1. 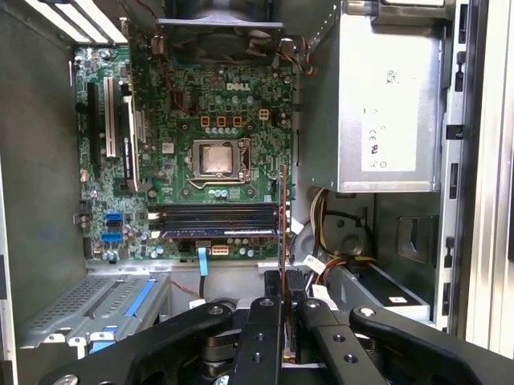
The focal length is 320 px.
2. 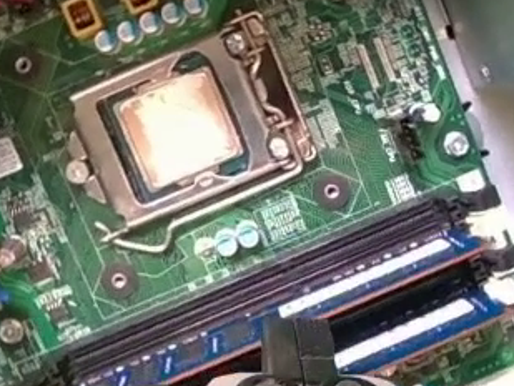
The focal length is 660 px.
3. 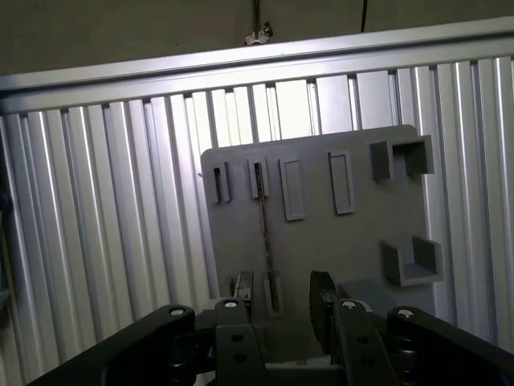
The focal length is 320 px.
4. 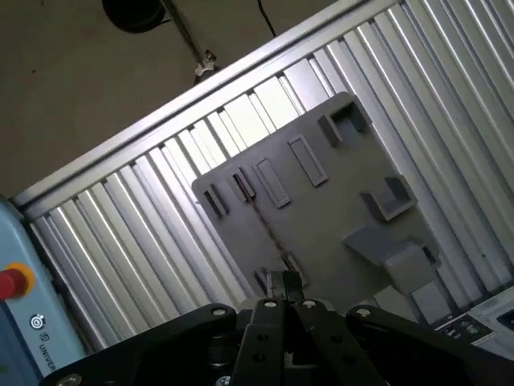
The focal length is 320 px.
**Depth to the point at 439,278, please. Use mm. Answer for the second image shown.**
203

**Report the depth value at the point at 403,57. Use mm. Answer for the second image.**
211

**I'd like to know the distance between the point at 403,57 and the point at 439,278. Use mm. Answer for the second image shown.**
71

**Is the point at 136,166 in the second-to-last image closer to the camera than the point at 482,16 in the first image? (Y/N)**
N

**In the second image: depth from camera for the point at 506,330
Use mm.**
227

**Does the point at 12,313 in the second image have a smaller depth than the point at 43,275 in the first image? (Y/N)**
Y

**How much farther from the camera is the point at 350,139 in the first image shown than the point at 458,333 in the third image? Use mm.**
142

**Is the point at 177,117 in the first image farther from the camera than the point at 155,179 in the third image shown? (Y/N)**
Y

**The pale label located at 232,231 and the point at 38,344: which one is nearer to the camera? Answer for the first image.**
point at 38,344

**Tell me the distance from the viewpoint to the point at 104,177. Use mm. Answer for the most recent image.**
367

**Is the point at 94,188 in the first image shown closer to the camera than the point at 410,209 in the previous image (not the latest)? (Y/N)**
N

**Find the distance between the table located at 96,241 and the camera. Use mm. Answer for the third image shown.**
308

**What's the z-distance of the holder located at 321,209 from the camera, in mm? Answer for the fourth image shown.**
356

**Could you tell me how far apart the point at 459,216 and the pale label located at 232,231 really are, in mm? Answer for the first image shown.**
220

